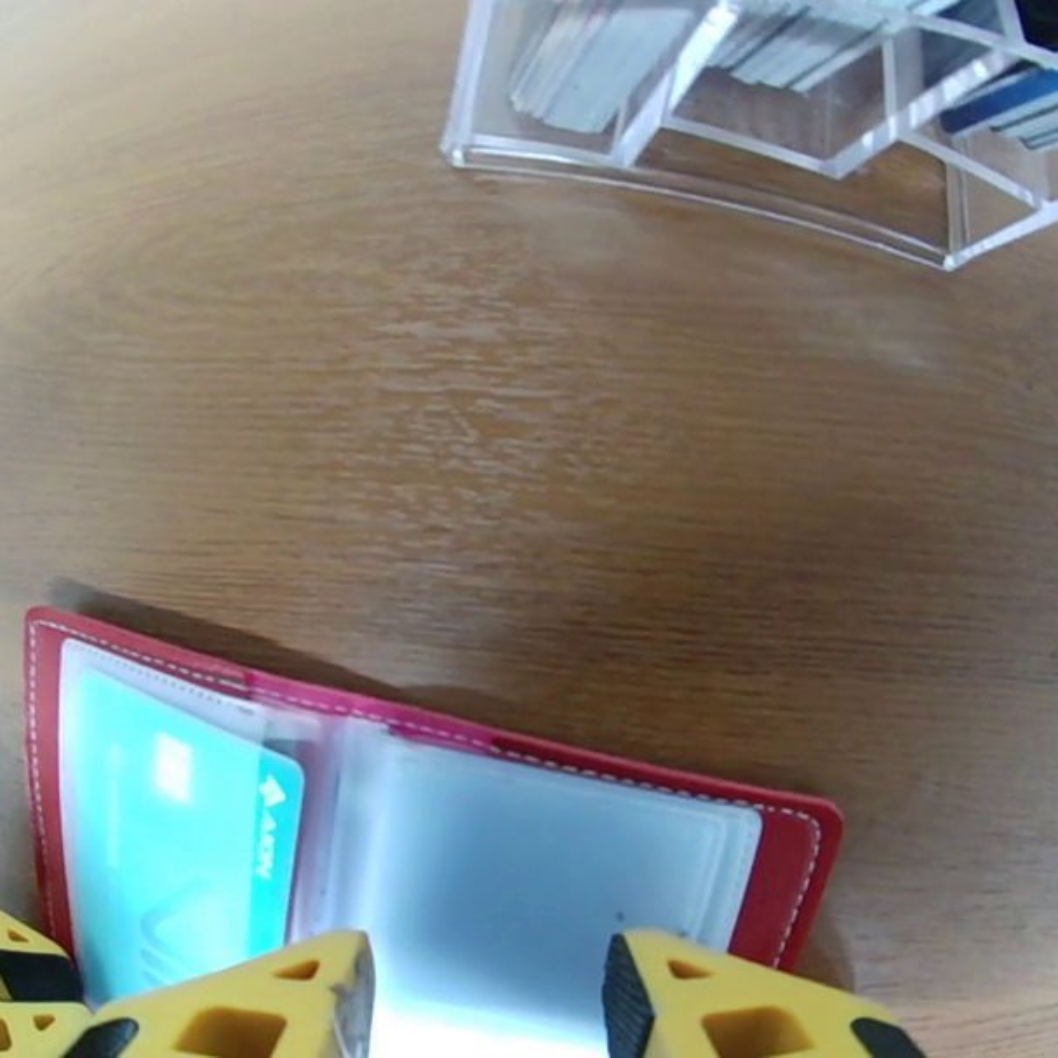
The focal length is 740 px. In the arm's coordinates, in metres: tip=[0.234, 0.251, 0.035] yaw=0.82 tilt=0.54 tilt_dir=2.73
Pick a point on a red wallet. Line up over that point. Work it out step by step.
Red wallet: pixel (714, 862)
Going straight down, the gripper lands at: (561, 874)
Gap right in the picture: about 0.025 m
Gap up in the picture: about 0.003 m
Picture right, in the arm's axes = (cos(yaw), sin(yaw)) = (cos(0.82), sin(0.82)) = (0.682, 0.731)
Picture up, in the arm's axes = (-sin(yaw), cos(yaw)) = (-0.731, 0.682)
Move = gap right * picture right + gap up * picture up = 0.025 * (0.682, 0.731) + 0.003 * (-0.731, 0.682) = (0.015, 0.020) m
Goal = tip + move = (0.234, 0.251) + (0.015, 0.020) = (0.249, 0.271) m
Length of the move = sqrt(0.015^2 + 0.020^2) = 0.025 m
Already lined up (within 0.02 m)? 0.025 >= 0.02, so no
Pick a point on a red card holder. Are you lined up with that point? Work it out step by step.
Red card holder: pixel (782, 836)
Going straight down, the gripper lands at: (561, 874)
Gap right in the picture: about 0.036 m
Gap up in the picture: about 0.007 m
Picture right, in the arm's axes = (cos(yaw), sin(yaw)) = (cos(0.82), sin(0.82)) = (0.682, 0.731)
Picture up, in the arm's axes = (-sin(yaw), cos(yaw)) = (-0.731, 0.682)
Move = gap right * picture right + gap up * picture up = 0.036 * (0.682, 0.731) + 0.007 * (-0.731, 0.682) = (0.019, 0.031) m
Goal = tip + move = (0.234, 0.251) + (0.019, 0.031) = (0.253, 0.282) m
Length of the move = sqrt(0.019^2 + 0.031^2) = 0.036 m
Lined up (within 0.02 m)? 0.036 >= 0.02, so no
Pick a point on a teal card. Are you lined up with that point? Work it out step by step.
Teal card: pixel (183, 813)
Going straight down, the gripper lands at: (561, 874)
Gap right in the picture: about -0.072 m
Gap up in the picture: about 0.004 m
Picture right, in the arm's axes = (cos(yaw), sin(yaw)) = (cos(0.82), sin(0.82)) = (0.682, 0.731)
Picture up, in the arm's axes = (-sin(yaw), cos(yaw)) = (-0.731, 0.682)
Move = gap right * picture right + gap up * picture up = -0.072 * (0.682, 0.731) + 0.004 * (-0.731, 0.682) = (-0.052, -0.050) m
Goal = tip + move = (0.234, 0.251) + (-0.052, -0.050) = (0.182, 0.201) m
Length of the move = sqrt((-0.052)^2 + (-0.050)^2) = 0.072 m
Lined up (within 0.02 m)? 0.072 >= 0.02, so no
